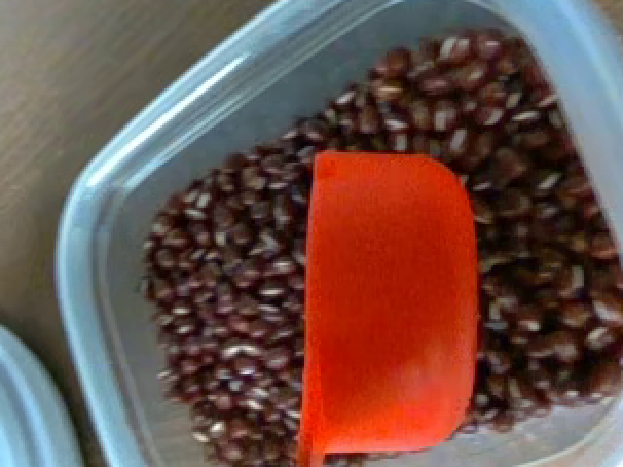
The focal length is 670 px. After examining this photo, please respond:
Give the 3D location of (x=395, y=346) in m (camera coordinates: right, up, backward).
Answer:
(0.012, -0.016, -0.096)

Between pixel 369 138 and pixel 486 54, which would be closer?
pixel 486 54

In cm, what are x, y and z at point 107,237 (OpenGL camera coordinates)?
(-6.0, -0.1, -19.9)

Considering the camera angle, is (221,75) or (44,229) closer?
(221,75)

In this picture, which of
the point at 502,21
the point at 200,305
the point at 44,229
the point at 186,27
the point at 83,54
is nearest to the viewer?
the point at 502,21

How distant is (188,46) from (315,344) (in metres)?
0.202

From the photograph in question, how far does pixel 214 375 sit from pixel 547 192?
10.9 centimetres

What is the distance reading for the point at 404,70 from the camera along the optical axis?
15.7cm

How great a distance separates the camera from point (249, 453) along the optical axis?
19.1 centimetres

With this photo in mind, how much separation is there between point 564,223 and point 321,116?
0.223 ft

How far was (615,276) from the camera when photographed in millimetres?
132

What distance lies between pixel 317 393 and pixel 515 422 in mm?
72

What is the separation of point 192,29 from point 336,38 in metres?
0.136

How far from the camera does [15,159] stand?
35.0 cm

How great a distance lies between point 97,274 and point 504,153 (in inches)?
4.81

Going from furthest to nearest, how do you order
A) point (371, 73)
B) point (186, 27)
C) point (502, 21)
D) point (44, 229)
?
point (44, 229), point (186, 27), point (371, 73), point (502, 21)

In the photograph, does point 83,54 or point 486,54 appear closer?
point 486,54

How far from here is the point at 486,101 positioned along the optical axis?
0.148m

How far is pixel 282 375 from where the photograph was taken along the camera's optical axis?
179mm

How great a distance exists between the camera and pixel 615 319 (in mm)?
132

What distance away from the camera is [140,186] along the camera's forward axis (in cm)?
19.0

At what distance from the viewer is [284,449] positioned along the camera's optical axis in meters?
0.186

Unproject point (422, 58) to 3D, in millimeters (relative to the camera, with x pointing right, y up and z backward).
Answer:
(25, 40, -154)
